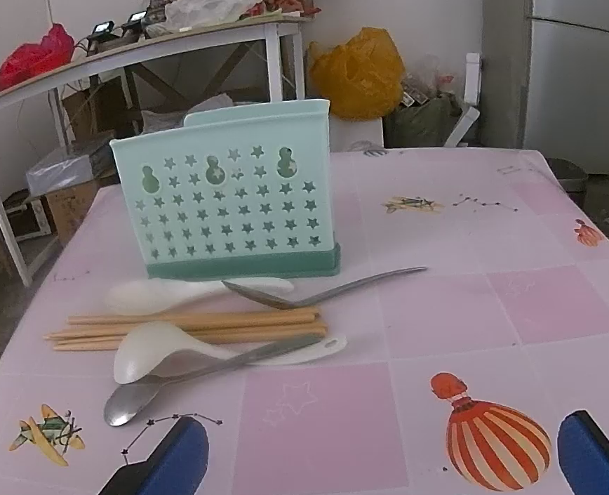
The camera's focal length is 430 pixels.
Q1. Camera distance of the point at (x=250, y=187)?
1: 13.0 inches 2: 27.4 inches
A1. 1

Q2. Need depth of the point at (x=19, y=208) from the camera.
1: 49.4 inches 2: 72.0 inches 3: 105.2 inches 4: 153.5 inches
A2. 2

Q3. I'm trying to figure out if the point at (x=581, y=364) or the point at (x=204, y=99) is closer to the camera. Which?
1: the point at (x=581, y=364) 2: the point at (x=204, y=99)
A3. 1

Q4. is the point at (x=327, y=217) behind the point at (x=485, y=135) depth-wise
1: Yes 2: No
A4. 2

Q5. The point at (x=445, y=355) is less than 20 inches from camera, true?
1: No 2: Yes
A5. 2

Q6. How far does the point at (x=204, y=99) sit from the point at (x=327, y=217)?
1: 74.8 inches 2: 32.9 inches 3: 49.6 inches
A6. 1

